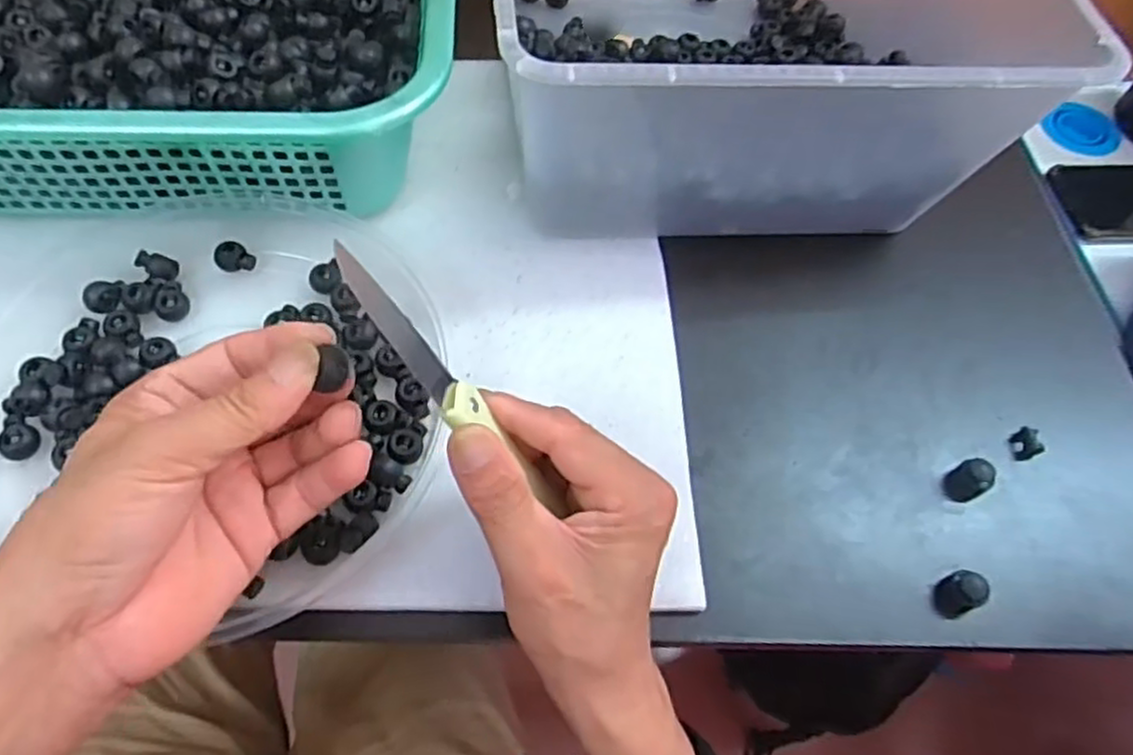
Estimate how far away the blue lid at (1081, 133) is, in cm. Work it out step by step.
Edges: (1051, 112), (1117, 150)
Physical size ~ 6.8 cm
Size in the image = sqrt((1117 - 1051)**2 + (150 - 112)**2) = 76 px
Focal length ~ 740 px
Depth = focal length * physical size / size in the image = 740 * 6.8 / 76 = 66.2 cm
